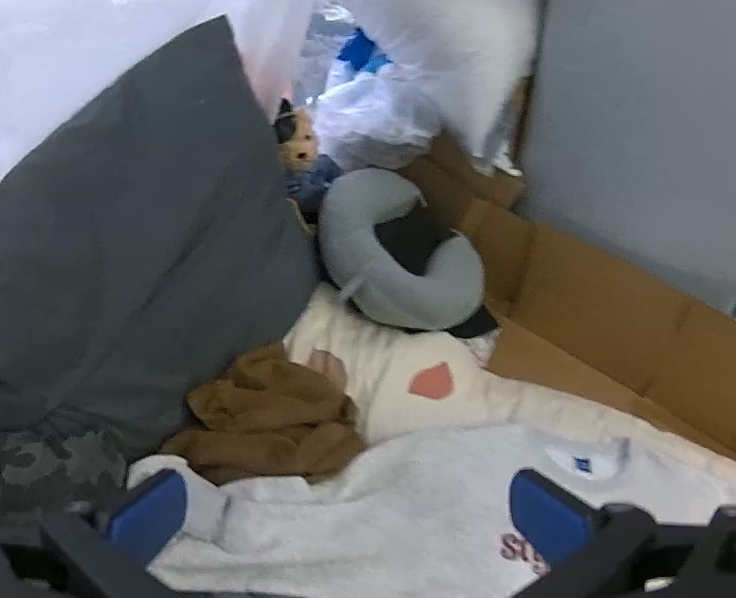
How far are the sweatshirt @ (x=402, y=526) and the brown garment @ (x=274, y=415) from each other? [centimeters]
roughly 20.8 centimeters

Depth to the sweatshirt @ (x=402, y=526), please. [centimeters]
The sweatshirt @ (x=402, y=526) sits about 59.4 centimeters away.

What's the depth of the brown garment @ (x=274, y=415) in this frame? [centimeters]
I'd say 63.2 centimeters.

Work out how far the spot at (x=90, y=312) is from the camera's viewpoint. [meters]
I'd estimate 0.494 meters.

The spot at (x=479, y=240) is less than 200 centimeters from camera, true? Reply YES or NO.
YES.

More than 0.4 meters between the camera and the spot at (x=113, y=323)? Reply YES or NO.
YES.

